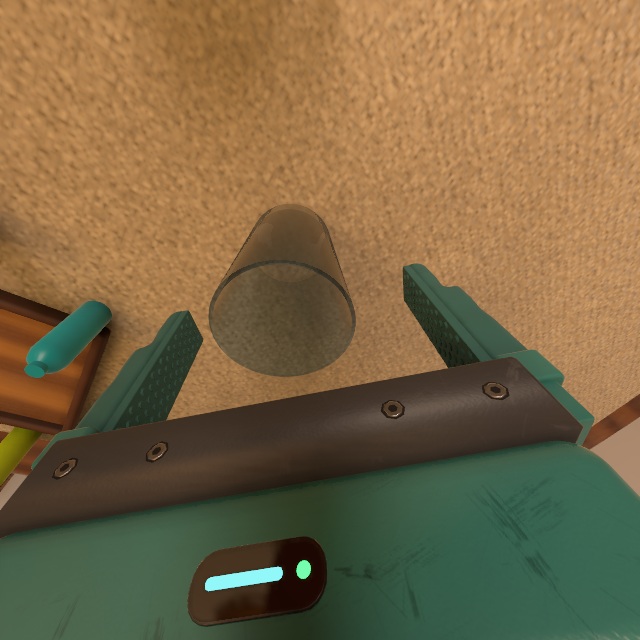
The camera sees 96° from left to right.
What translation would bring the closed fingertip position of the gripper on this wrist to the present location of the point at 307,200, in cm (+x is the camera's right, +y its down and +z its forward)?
(0.2, -8.0, 6.0)

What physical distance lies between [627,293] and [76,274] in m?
0.513

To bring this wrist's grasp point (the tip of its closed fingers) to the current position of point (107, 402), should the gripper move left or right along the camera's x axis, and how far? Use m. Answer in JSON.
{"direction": "left", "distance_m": 0.060}

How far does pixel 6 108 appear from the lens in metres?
0.165

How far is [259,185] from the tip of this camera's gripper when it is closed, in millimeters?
105

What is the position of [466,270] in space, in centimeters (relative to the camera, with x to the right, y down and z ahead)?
(13.3, -4.5, 26.1)

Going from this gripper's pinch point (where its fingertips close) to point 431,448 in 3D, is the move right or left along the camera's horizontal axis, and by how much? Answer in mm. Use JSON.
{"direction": "right", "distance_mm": 31}

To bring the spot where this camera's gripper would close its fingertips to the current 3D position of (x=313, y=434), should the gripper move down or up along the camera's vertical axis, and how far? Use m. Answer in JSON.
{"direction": "down", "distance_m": 0.031}

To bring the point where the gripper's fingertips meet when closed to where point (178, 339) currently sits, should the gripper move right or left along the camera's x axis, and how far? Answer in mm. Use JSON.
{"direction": "left", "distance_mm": 54}

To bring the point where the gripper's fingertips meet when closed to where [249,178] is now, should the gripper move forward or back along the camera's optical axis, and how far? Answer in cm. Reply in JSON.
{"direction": "forward", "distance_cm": 4.8}

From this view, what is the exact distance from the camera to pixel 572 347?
0.333 metres

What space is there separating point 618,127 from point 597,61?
53 millimetres

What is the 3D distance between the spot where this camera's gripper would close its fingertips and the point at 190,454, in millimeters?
101

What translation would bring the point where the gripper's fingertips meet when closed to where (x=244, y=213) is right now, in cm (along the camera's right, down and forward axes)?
(-4.4, -7.0, 5.9)

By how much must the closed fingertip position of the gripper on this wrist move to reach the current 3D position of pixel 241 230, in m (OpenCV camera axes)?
(-0.048, -0.059, 0.065)

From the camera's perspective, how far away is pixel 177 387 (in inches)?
4.95

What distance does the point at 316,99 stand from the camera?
0.182m

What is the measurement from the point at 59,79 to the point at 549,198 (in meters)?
0.345

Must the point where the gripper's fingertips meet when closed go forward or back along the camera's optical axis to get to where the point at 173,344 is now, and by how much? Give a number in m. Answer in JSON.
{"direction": "back", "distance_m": 0.023}

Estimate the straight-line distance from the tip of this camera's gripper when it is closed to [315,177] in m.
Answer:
0.108
